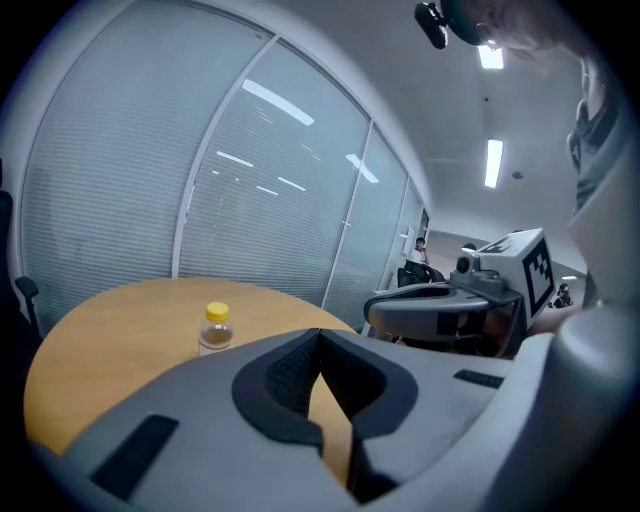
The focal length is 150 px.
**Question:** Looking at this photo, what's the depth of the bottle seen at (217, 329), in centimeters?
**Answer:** 22.5 cm or so.

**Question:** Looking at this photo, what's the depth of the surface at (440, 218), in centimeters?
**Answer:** 310.5 cm or so.

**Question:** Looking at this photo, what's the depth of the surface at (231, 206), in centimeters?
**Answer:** 69.2 cm or so.

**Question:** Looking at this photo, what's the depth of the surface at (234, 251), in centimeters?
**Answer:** 76.0 cm or so.

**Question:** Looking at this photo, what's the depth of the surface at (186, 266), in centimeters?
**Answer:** 61.1 cm or so.

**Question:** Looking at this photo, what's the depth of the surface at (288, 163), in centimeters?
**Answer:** 81.7 cm or so.

